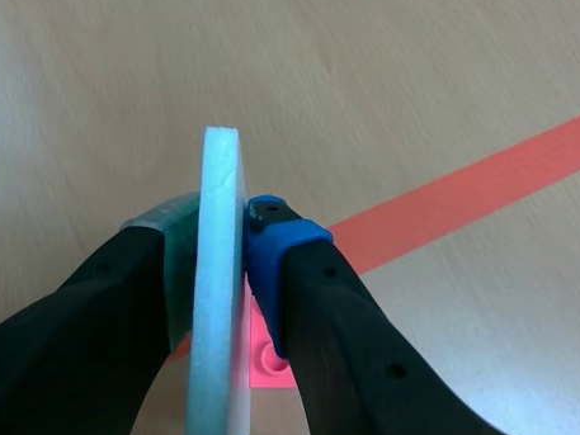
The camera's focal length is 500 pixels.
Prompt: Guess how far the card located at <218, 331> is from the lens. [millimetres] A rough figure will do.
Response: 89 mm

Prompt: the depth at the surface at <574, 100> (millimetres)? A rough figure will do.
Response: 211 mm

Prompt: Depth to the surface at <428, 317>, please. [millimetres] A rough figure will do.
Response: 175 mm

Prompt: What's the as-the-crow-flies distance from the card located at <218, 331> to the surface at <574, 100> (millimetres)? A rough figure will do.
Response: 194 mm

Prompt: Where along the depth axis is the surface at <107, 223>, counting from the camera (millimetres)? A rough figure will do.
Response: 174 mm

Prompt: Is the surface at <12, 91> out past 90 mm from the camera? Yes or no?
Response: yes

